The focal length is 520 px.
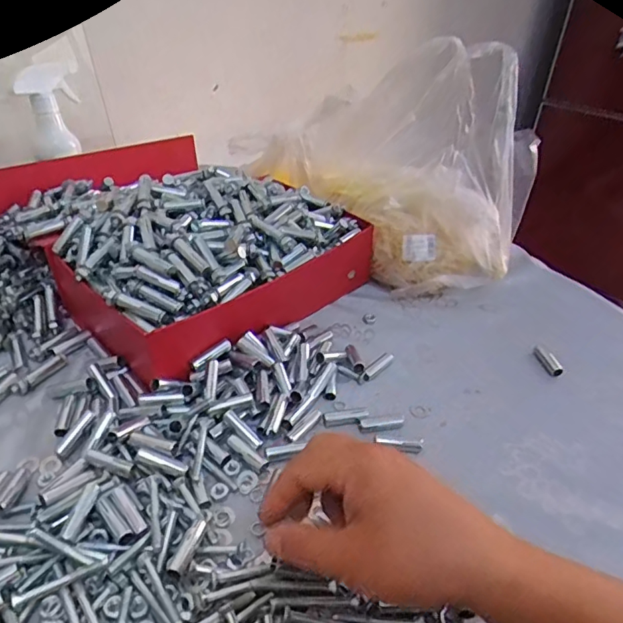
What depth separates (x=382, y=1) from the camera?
44.36 inches

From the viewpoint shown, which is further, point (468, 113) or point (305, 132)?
point (305, 132)

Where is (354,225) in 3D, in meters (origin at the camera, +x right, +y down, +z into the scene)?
(0.050, -0.099, 0.597)

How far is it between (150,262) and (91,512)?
0.21 m

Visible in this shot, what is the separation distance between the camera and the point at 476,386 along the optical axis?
19.92 inches

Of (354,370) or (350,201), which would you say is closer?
(354,370)

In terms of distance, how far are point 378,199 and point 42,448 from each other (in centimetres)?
42.3

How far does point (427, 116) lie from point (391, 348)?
28.9cm

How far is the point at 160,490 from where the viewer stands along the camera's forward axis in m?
0.39

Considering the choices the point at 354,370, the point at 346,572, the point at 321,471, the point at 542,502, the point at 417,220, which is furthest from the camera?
the point at 417,220

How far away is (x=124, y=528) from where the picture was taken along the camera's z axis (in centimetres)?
34.7

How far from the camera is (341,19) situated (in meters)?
1.07

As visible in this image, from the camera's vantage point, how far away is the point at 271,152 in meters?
0.69

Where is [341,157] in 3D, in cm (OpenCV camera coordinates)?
(4.1, -20.7, 69.7)

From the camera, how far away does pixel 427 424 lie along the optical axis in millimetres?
461

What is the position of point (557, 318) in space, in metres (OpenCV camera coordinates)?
(0.284, 0.008, 0.598)

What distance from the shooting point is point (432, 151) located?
0.63 meters

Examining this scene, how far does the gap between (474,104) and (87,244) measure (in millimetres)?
455

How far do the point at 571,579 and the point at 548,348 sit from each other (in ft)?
1.05

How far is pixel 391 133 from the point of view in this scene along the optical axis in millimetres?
655

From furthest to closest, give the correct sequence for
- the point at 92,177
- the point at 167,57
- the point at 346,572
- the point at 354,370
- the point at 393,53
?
the point at 393,53
the point at 167,57
the point at 92,177
the point at 354,370
the point at 346,572

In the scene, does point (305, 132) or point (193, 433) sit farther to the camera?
point (305, 132)

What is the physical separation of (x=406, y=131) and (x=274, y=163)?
0.583ft
